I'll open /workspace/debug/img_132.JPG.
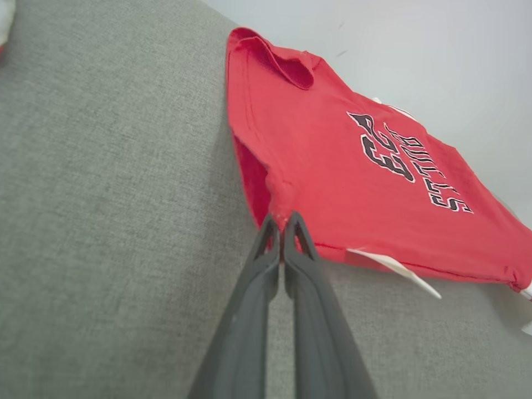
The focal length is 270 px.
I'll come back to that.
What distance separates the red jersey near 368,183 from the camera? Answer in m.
0.207 metres
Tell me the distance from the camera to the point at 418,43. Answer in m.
0.468 metres
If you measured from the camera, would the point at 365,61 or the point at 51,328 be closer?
The point at 51,328
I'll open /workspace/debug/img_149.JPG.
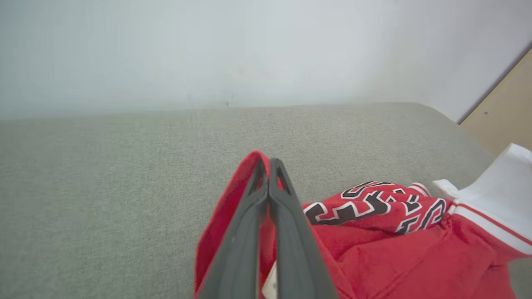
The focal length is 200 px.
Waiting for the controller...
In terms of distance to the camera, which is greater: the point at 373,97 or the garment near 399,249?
The point at 373,97
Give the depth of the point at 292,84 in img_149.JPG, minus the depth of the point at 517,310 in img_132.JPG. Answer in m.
0.280 metres
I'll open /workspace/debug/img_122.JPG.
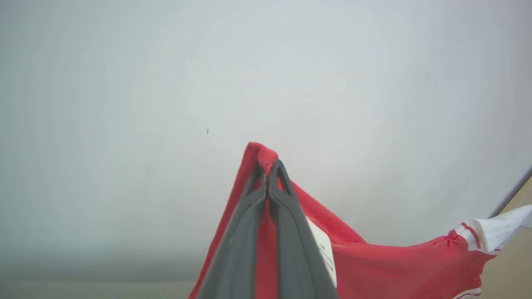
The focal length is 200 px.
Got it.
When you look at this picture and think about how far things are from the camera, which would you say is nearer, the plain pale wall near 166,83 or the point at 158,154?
The plain pale wall near 166,83
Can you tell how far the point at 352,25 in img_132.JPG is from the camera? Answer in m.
0.447 metres
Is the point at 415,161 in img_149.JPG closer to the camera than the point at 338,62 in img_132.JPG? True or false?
True
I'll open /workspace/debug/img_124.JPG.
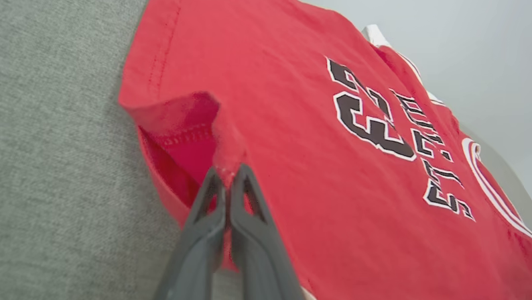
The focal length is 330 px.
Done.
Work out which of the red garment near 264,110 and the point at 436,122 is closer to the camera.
The red garment near 264,110
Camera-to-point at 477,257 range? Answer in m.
0.246 metres
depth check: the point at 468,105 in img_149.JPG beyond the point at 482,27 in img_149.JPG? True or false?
True
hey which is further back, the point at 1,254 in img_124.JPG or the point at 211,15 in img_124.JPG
The point at 211,15 in img_124.JPG
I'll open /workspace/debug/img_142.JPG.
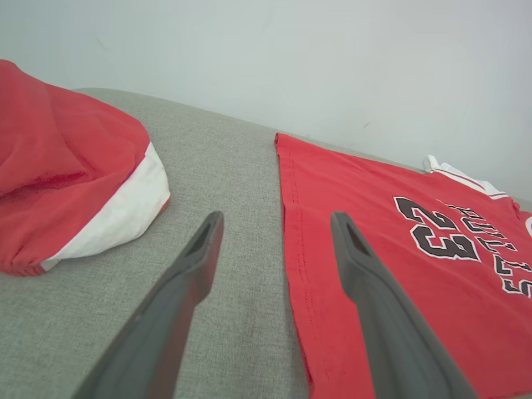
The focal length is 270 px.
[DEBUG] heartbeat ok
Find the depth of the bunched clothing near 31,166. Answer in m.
0.167 metres
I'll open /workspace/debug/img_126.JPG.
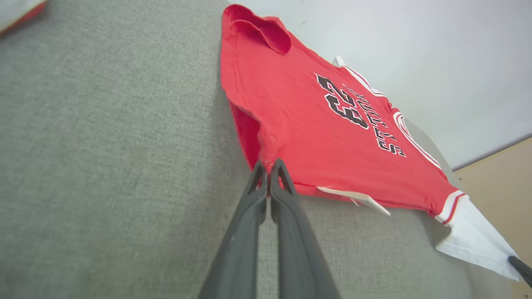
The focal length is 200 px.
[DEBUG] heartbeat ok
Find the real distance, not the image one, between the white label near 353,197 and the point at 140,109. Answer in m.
0.171 metres
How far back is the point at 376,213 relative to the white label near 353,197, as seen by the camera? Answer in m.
0.027 metres
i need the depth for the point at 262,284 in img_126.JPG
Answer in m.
0.114 metres
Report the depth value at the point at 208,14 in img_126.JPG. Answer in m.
0.224 metres
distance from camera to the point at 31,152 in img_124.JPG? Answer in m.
0.096 metres
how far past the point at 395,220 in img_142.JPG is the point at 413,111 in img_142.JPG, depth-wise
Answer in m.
0.277 metres
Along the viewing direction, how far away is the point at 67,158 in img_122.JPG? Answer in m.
0.326 metres
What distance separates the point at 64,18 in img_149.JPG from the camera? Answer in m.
0.298 metres
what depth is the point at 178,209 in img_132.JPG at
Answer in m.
0.127 metres
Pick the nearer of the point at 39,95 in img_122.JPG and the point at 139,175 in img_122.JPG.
The point at 39,95 in img_122.JPG
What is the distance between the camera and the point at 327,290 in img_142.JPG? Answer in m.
0.199 metres
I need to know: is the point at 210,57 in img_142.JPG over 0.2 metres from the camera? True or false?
True
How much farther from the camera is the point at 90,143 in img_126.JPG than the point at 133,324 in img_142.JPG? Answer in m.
0.035 metres
